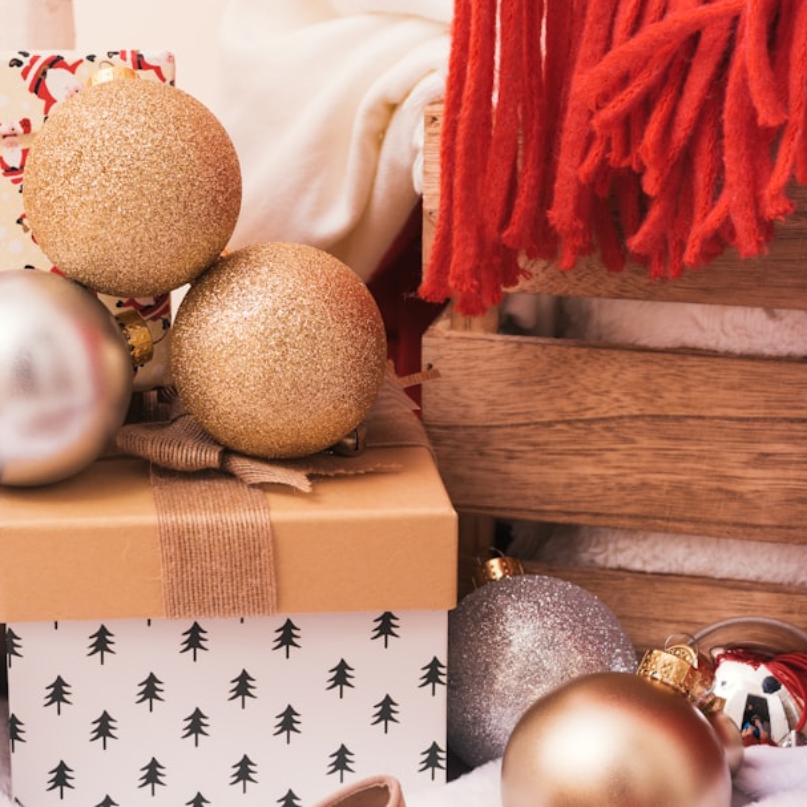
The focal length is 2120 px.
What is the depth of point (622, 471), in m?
0.867
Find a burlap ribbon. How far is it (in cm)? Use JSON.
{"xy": [239, 503], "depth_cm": 77.6}
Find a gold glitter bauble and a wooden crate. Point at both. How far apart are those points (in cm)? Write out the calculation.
Gold glitter bauble: pixel (130, 188), depth: about 77.0 cm
Wooden crate: pixel (694, 423), depth: about 85.5 cm
Offset in the image plane: about 23.9 cm
Depth offset = 85.5 - 77.0 = 8.5 cm
Straight-line distance = sqrt(offset in the image plane^2 + depth offset^2) = sqrt(23.9^2 + 8.5^2) = 25.4 cm
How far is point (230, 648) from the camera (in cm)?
78.3
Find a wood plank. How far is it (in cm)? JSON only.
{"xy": [798, 261], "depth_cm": 83.1}
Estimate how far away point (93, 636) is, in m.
0.779
